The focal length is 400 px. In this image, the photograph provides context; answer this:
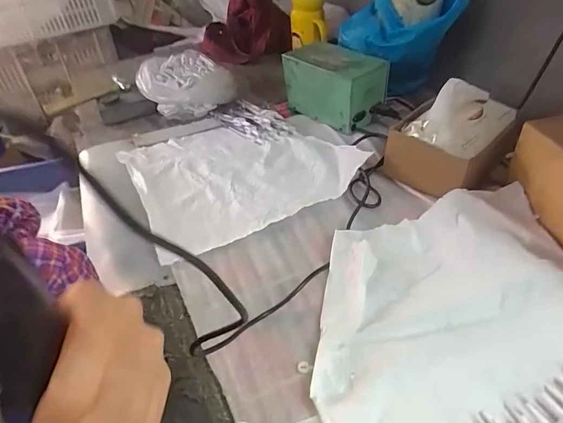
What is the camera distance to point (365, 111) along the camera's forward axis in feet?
2.145

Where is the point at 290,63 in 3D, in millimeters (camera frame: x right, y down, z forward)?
(15, -249, 681)

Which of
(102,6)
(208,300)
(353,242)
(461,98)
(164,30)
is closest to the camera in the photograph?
(208,300)

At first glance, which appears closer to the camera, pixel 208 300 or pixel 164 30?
pixel 208 300

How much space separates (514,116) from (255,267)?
0.395 m

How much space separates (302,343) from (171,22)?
1391 mm

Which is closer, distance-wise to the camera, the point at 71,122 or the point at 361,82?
the point at 361,82

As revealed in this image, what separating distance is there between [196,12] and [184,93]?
0.850m

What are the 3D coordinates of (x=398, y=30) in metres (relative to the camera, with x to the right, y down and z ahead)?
(0.184, -0.285, 0.639)

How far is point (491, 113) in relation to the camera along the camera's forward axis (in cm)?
52.2

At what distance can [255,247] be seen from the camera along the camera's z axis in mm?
473

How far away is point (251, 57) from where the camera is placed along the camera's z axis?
91.2 cm

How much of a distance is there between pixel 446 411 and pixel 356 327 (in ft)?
0.323

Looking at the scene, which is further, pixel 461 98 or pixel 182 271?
pixel 461 98

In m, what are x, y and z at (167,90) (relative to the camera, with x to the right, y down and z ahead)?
(-0.197, -0.208, 0.696)

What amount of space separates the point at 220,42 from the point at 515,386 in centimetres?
86.7

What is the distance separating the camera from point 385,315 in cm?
38.9

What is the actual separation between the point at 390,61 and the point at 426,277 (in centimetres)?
38.6

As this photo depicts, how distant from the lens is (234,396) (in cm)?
34.6

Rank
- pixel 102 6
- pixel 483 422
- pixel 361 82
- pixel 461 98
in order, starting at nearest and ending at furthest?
pixel 483 422 < pixel 461 98 < pixel 361 82 < pixel 102 6

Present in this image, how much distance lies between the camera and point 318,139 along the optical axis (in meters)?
0.635

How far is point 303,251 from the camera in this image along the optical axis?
46.0 cm

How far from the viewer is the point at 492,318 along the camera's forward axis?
1.245 ft
